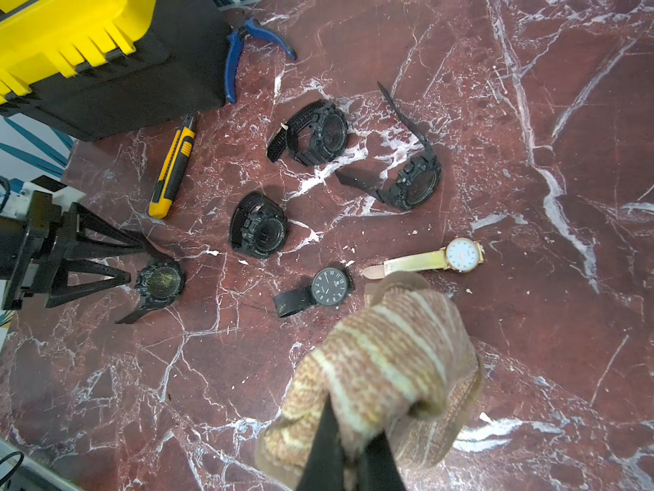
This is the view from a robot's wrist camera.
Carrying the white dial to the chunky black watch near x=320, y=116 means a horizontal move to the left in the frame.
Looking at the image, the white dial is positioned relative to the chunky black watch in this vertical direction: down.
